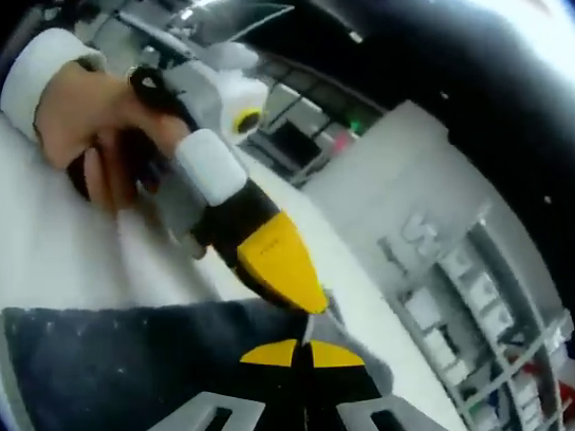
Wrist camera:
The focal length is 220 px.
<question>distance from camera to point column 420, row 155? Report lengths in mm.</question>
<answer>2308</answer>
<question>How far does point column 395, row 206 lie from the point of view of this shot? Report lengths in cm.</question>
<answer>240.6</answer>
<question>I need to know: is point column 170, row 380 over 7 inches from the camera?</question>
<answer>Nope</answer>
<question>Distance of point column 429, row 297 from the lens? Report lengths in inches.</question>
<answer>68.4</answer>
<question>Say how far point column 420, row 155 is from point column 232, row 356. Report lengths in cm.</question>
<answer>285.1</answer>
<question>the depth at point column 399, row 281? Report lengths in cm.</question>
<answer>223.8</answer>
